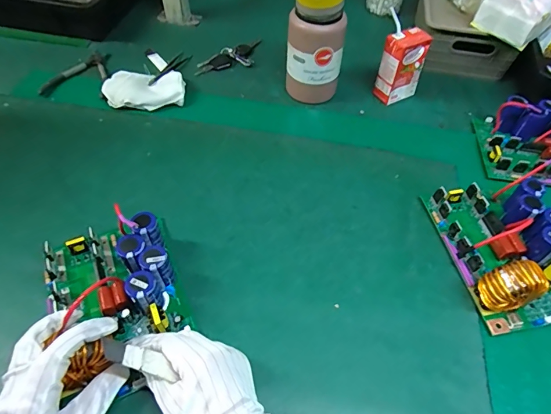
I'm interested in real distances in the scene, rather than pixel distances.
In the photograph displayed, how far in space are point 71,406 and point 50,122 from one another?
0.431 meters

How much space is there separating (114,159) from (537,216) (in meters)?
0.564

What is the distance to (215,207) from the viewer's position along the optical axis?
0.532 m

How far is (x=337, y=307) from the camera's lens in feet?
1.446

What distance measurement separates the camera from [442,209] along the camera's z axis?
1.651ft

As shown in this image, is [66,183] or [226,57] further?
[226,57]

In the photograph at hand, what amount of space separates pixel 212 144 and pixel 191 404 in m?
0.375

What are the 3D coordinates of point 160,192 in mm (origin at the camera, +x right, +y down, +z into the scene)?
(-159, -20, 543)

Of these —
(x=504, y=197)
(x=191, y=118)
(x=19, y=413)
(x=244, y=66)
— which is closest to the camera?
(x=19, y=413)

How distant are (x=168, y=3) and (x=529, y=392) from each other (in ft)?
2.739

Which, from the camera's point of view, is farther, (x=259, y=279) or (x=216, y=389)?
(x=259, y=279)

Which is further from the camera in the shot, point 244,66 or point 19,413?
point 244,66

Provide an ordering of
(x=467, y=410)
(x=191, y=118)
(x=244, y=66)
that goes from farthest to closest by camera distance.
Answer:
1. (x=244, y=66)
2. (x=191, y=118)
3. (x=467, y=410)

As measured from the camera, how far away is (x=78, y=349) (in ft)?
1.102

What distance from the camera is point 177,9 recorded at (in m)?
0.775

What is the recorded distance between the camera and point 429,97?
2.267 ft

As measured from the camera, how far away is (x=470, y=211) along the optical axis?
1.713 ft

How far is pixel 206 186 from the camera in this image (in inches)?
21.52

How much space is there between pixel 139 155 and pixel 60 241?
16.7 centimetres

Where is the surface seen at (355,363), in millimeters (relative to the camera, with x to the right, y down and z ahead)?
(83, 162, 404)

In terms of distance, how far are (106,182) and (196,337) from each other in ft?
0.960

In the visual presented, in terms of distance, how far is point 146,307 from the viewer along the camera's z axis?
39.5 cm

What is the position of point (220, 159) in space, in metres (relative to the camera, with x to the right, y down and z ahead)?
(-0.081, -0.070, 0.576)
